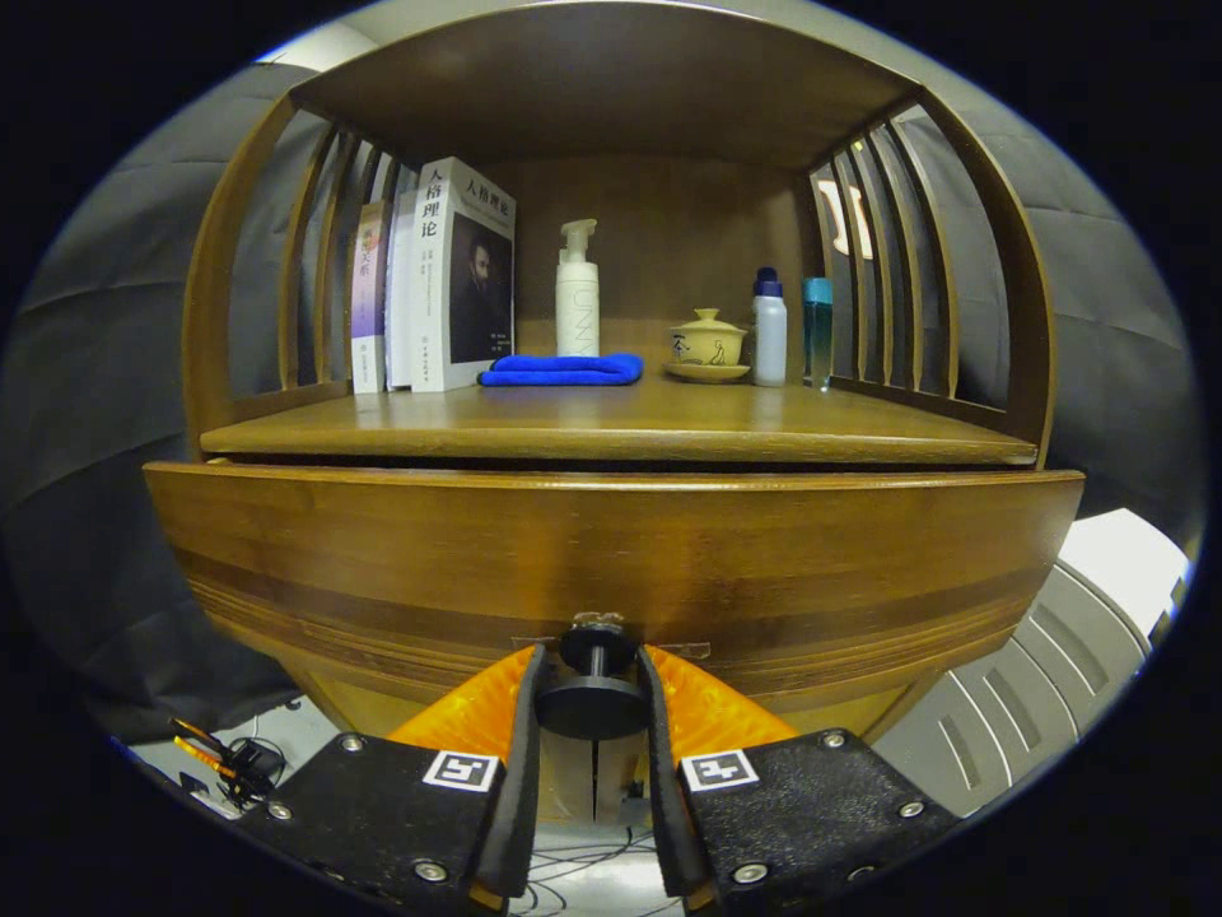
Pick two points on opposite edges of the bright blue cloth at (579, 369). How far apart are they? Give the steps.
True span ≈ 13.9 cm
Opposite edges: (488, 370), (642, 369)
Span in the image = sqrt((642 - 488)^2 + (370 - 369)^2) = 154 px
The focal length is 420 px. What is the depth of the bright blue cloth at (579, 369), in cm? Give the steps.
Depth = focal length * true span / span in the image = 420 * 13.9 / 154 = 37.9 cm
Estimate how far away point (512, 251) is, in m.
0.42
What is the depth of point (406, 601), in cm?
16.1
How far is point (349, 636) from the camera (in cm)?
17.3
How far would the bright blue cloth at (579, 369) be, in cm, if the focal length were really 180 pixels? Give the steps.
Depth = focal length * true span / span in the image = 180 * 13.9 / 154 = 16.2 cm
